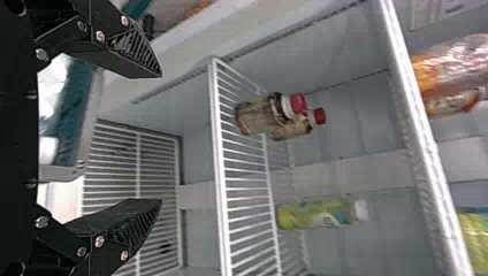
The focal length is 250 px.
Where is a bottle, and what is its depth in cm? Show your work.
Position in the image: (261, 114)
Endpoints: (236, 123), (305, 102)
Apparent size = √((305 - 236)² + (123 - 102)²) = 72 px
Real size ≈ 12.8 cm
Depth = focal length × real size / apparent size = 250 × 12.8 / 72 = 44.4 cm
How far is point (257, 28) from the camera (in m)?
0.409
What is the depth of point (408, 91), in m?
0.282
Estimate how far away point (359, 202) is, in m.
0.462
